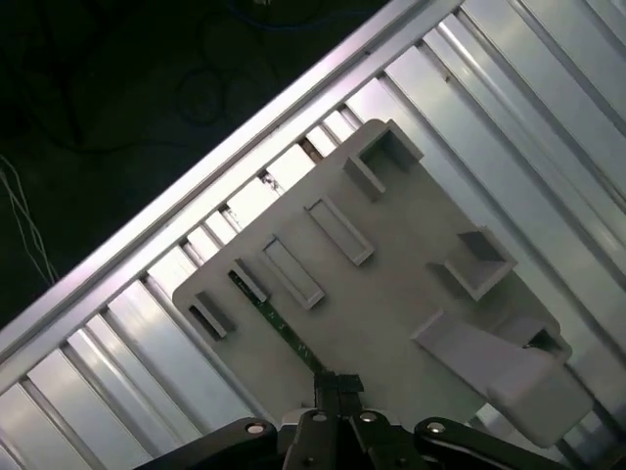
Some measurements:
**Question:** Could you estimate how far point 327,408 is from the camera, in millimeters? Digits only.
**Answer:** 131

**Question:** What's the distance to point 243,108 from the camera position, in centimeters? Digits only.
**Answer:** 113.3

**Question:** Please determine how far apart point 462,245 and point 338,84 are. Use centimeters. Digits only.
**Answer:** 15.4

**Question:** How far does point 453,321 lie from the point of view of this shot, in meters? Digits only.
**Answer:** 0.257

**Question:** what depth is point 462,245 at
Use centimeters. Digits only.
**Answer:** 28.9

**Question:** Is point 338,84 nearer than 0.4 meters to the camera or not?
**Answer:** yes

